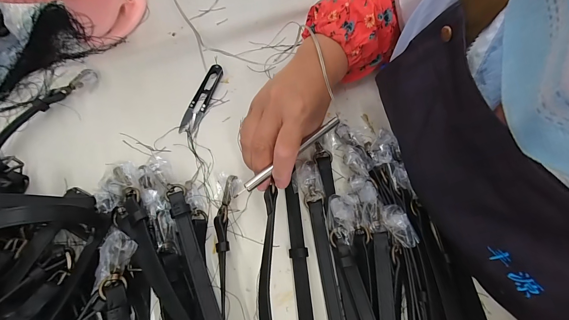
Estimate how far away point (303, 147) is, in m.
0.277
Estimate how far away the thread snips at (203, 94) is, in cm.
36.3
